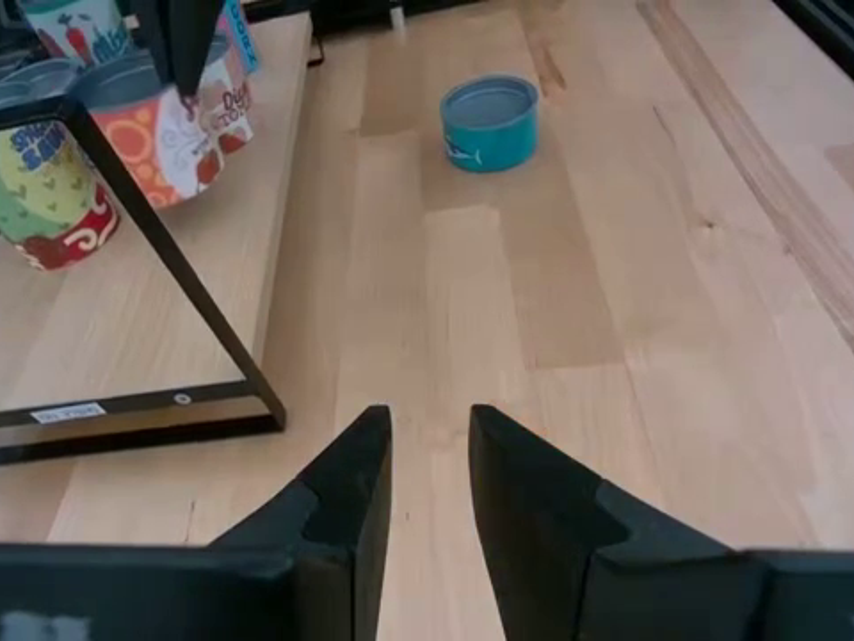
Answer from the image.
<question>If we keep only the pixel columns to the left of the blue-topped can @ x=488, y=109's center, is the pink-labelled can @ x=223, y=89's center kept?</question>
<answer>yes</answer>
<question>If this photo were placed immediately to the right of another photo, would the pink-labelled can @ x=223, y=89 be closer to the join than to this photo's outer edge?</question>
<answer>yes</answer>
